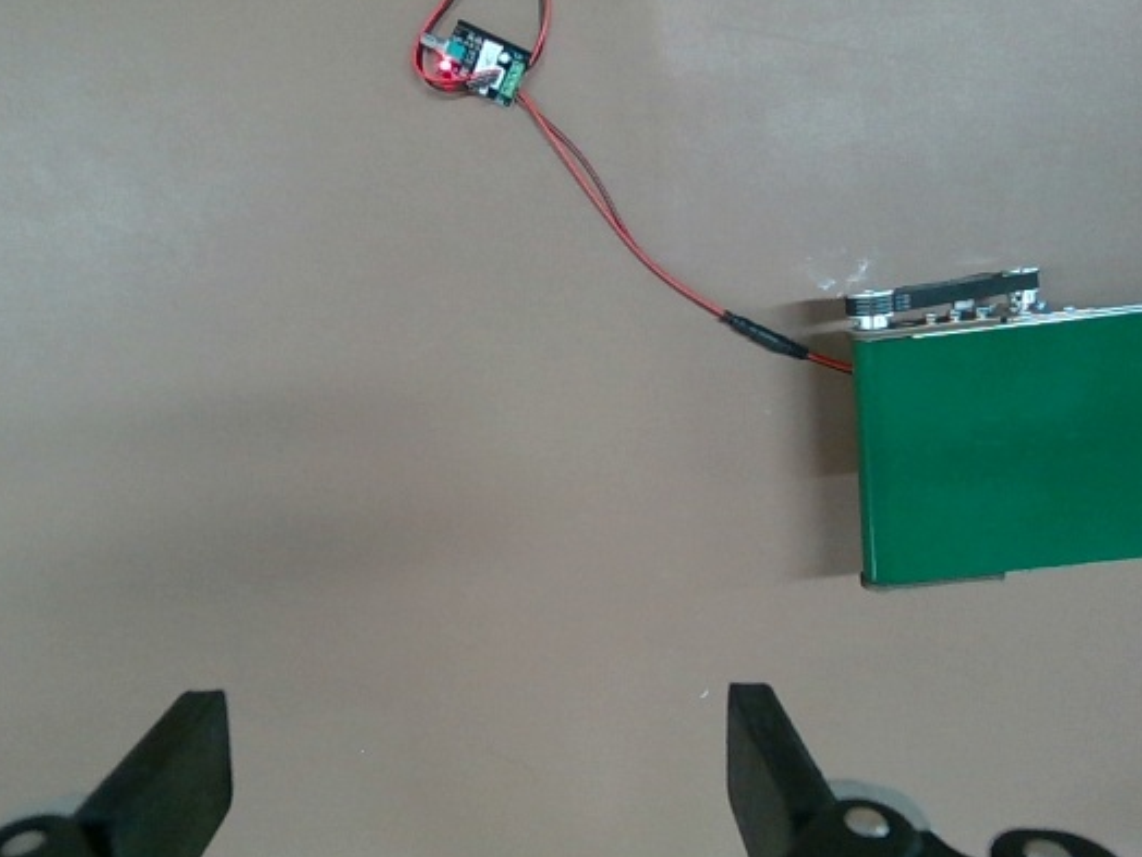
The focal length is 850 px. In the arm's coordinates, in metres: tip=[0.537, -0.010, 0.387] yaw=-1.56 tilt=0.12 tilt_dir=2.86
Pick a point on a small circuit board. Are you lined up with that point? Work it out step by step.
Small circuit board: pixel (482, 62)
Spot straight below the gripper: (541, 360)
Gap right in the picture ≈ -0.031 m
Gap up in the picture ≈ 0.184 m
Picture right, in the arm's axes = (cos(yaw), sin(yaw)) = (cos(-1.56), sin(-1.56)) = (0.011, -1.000)
Picture up, in the arm's axes = (-sin(yaw), cos(yaw)) = (1.000, 0.011)
Move = gap right × picture right + gap up × picture up = -0.031 × (0.011, -1.000) + 0.184 × (1.000, 0.011) = (0.184, 0.033) m
New position = tip + move = (0.537, -0.010) + (0.184, 0.033) = (0.721, 0.023) m
Distance to move = √(0.184² + 0.033²) = 0.187 m
Lined up (within 0.02 m)? 0.187 ≥ 0.02, so no
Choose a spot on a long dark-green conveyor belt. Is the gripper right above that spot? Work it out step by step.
Long dark-green conveyor belt: pixel (1053, 443)
Spot straight below the gripper: (541, 360)
Gap right in the picture ≈ 0.297 m
Gap up in the picture ≈ -0.040 m
Picture right, in the arm's axes = (cos(yaw), sin(yaw)) = (cos(-1.56), sin(-1.56)) = (0.011, -1.000)
Picture up, in the arm's axes = (-sin(yaw), cos(yaw)) = (1.000, 0.011)
Move = gap right × picture right + gap up × picture up = 0.297 × (0.011, -1.000) + (-0.040) × (1.000, 0.011) = (-0.037, -0.297) m
New position = tip + move = (0.537, -0.010) + (-0.037, -0.297) = (0.500, -0.307) m
Distance to move = √((-0.037)² + (-0.297)²) = 0.299 m
Lined up (within 0.02 m)? 0.299 ≥ 0.02, so no
